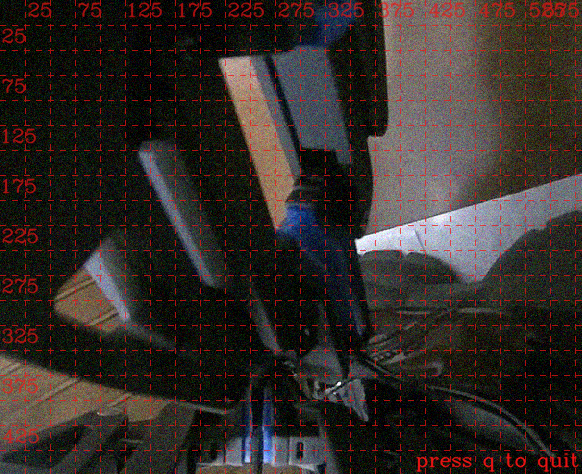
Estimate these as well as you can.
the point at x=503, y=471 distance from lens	6.3cm.
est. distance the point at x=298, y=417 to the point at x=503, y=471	5.5cm.
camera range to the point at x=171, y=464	6.8cm.
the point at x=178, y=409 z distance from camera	9.3cm.
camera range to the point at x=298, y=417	10.4cm.
